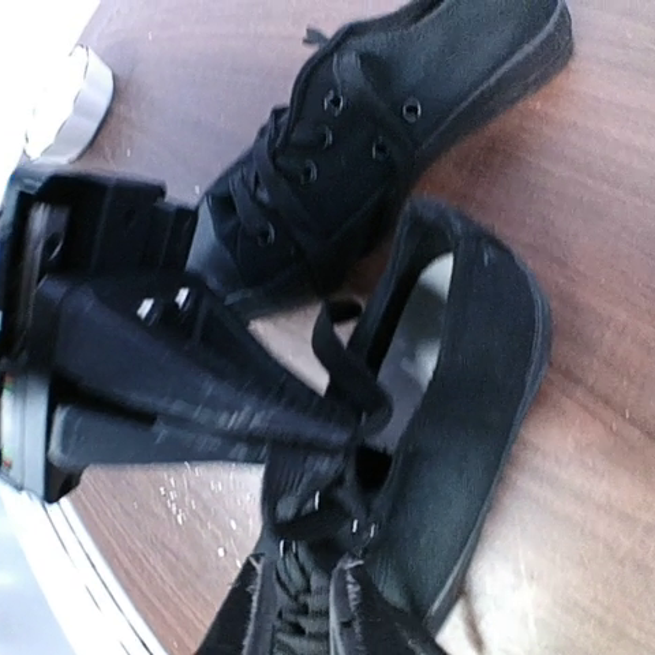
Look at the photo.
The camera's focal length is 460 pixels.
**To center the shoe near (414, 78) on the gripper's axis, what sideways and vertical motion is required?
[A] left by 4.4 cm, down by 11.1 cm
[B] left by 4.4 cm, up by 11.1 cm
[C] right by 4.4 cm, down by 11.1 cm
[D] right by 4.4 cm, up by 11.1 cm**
D

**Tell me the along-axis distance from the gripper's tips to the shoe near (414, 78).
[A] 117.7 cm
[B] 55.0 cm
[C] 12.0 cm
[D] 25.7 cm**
C

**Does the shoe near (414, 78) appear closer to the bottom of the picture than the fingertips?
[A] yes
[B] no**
B

